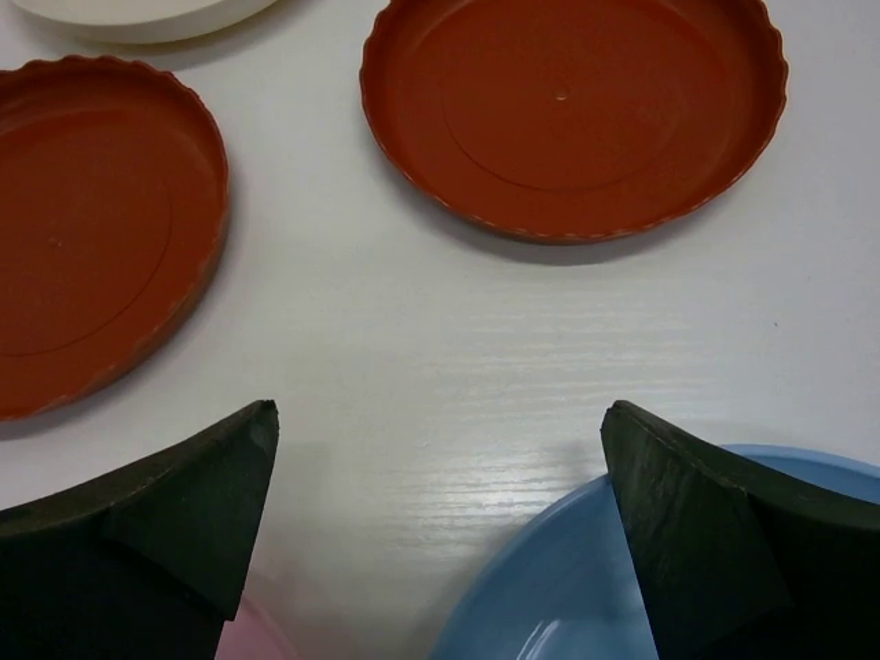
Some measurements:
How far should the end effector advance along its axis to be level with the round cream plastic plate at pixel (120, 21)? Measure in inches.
8.8 inches
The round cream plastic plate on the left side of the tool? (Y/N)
Y
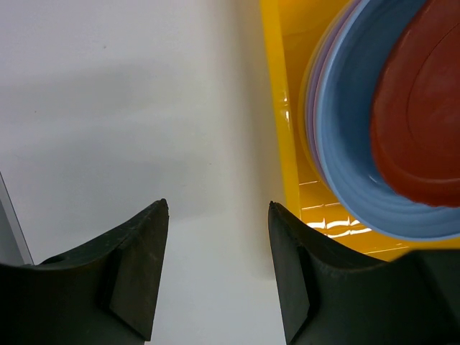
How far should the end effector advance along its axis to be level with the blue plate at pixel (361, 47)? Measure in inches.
3.5 inches
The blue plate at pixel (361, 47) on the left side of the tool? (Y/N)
N
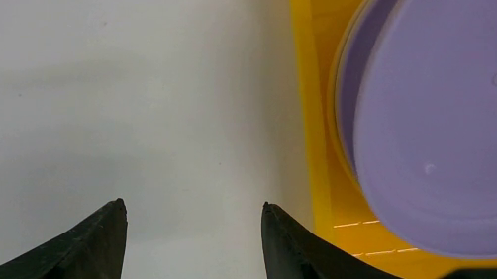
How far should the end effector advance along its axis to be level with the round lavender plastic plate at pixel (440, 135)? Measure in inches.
2.5 inches
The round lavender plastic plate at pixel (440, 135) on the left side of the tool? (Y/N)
N
